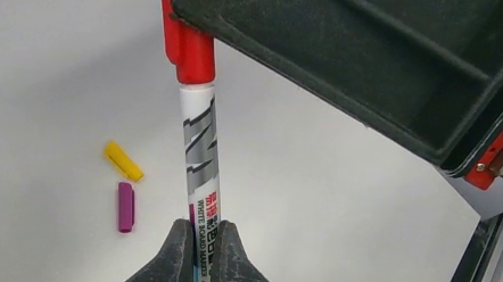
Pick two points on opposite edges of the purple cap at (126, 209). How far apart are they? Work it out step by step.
Physical size ≈ 4.3 cm
Edges: (126, 182), (126, 232)
Size in the image = 232 - 182 = 50 px
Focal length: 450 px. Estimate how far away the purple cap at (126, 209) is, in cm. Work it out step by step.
Depth = focal length × physical size / size in the image = 450 × 4.3 / 50 = 38.7 cm
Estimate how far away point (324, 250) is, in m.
0.444
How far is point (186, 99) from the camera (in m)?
0.124
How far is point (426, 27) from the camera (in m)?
0.111
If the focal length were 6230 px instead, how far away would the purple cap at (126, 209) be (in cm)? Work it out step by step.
Depth = focal length × physical size / size in the image = 6230 × 4.3 / 50 = 535.8 cm
